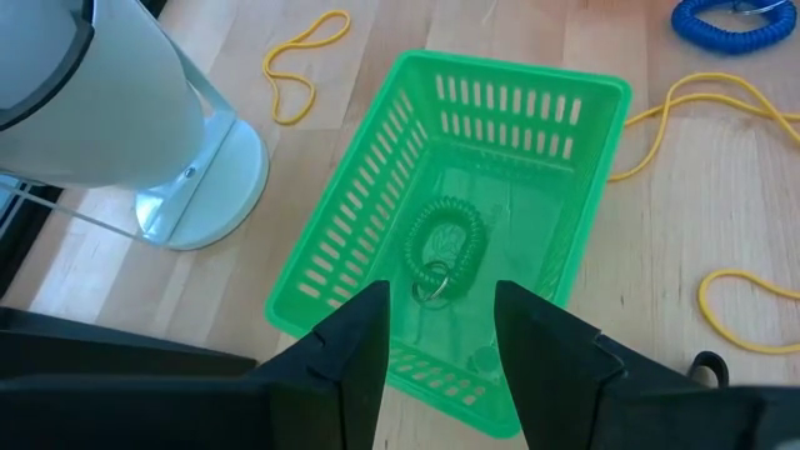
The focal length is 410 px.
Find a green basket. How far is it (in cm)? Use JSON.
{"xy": [488, 133], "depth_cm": 22.7}
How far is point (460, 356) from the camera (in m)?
0.198
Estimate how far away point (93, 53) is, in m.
0.137
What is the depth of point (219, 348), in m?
0.236
